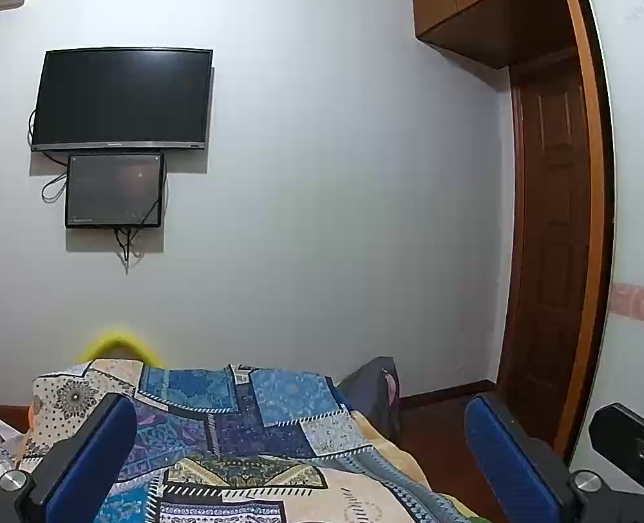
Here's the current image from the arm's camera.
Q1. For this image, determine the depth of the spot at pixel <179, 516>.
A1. 0.41 m.

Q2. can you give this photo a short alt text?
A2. bedroom with patchwork bedding and wall-mounted tv

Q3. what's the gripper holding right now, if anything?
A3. nothing, it's empty

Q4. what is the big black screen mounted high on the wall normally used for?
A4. watching shows or videos

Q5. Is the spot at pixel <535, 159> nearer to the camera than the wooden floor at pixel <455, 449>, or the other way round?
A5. The wooden floor at pixel <455, 449>.

